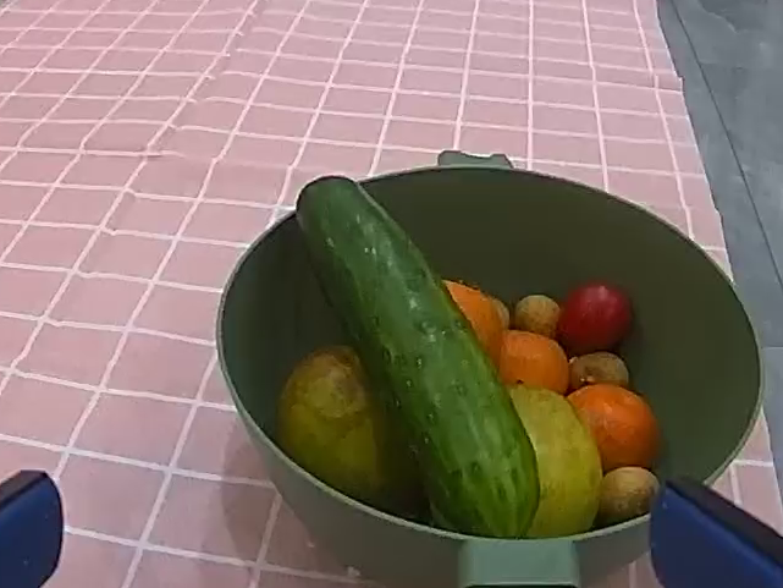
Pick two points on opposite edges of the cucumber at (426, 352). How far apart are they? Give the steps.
Actual span ≈ 3.5 cm
Edges: (371, 380), (472, 331)
Span in pixels = sqrt((472 - 371)^2 + (380 - 331)^2) = 112 px
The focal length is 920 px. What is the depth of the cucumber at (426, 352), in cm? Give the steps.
Depth = focal length * actual span / span in pixels = 920 * 3.5 / 112 = 28.8 cm
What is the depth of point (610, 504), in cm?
30.9
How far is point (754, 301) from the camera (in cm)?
107.1
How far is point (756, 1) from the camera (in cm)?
190.3
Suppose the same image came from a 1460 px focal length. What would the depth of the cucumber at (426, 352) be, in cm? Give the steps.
Depth = focal length * actual span / span in pixels = 1460 * 3.5 / 112 = 45.6 cm
